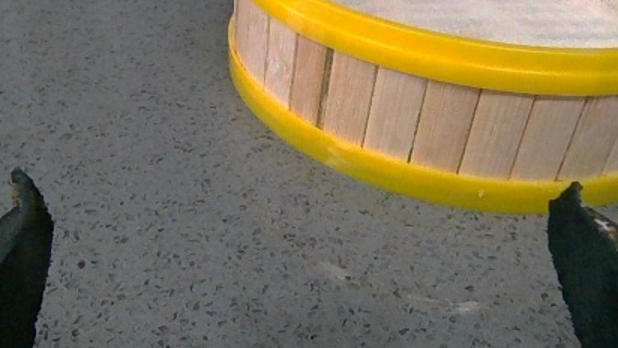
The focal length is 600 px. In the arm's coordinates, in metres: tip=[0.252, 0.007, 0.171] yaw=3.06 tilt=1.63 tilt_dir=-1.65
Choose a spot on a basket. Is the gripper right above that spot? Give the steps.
Basket: at (438, 116)
Spot straight below the gripper: below the image
Offset right in the image ≈ 0.061 m
Offset up in the image ≈ 0.100 m
Image right, in the arm's axes = (cos(yaw), sin(yaw)) = (cos(3.06), sin(3.06)) = (-0.997, 0.082)
Image up, in the arm's axes = (-sin(yaw), cos(yaw)) = (-0.082, -0.997)
Move = offset right * image right + offset up * image up = 0.061 * (-0.997, 0.082) + 0.100 * (-0.082, -0.997) = (-0.069, -0.095) m
Goal = tip + move = (0.252, 0.007) + (-0.069, -0.095) = (0.183, -0.088) m
Length of the move = sqrt((-0.069)^2 + (-0.095)^2) = 0.117 m
Lined up (within 0.02 m)? 0.117 >= 0.02, so no
